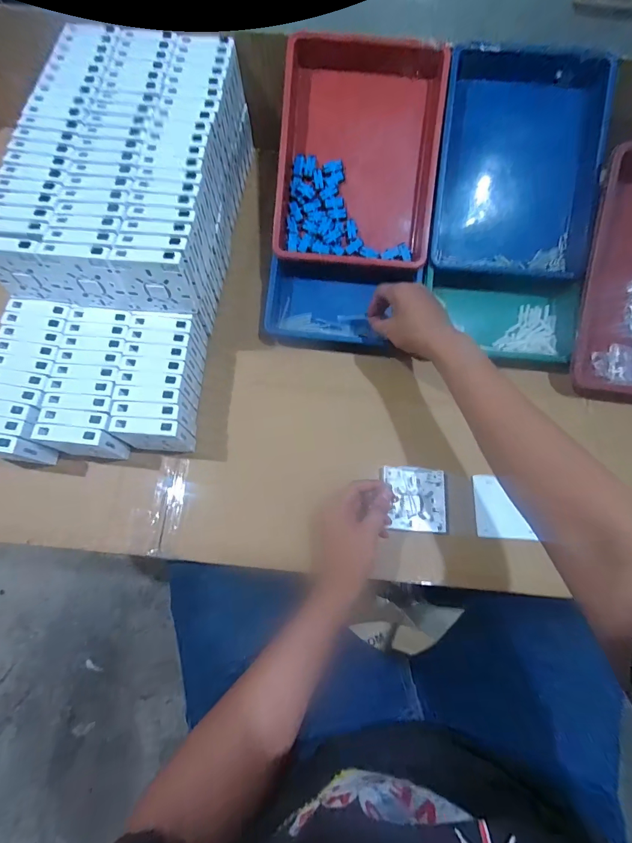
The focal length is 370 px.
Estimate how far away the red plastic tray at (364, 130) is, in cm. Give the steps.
Edge pixels: (371, 37), (352, 267)
Real size: about 35.5 cm
Size in pixels = sqrt((371 - 352)^2 + (267 - 37)^2) = 231 px
Depth = focal length * real size / size in pixels = 370 * 35.5 / 231 = 56.9 cm
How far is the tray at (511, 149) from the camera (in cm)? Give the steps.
Edge pixels: (539, 49), (511, 277)
Real size: about 34.2 cm
Size in pixels = sqrt((539 - 511)^2 + (277 - 49)^2) = 230 px
Depth = focal length * real size / size in pixels = 370 * 34.2 / 230 = 55.0 cm
